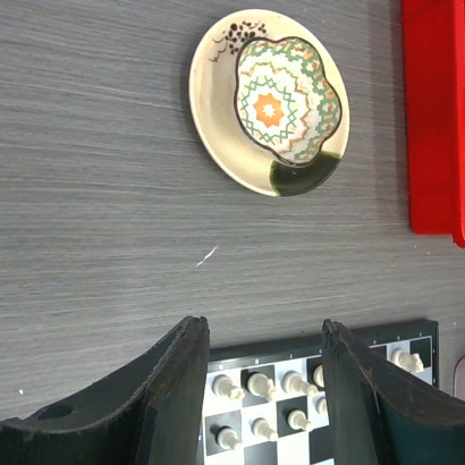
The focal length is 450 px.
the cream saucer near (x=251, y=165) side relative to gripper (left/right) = Left
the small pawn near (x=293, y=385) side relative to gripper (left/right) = Right
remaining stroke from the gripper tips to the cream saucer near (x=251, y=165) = 8.7 inches
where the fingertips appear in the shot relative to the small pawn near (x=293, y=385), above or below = Above
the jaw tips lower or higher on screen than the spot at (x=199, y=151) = Lower
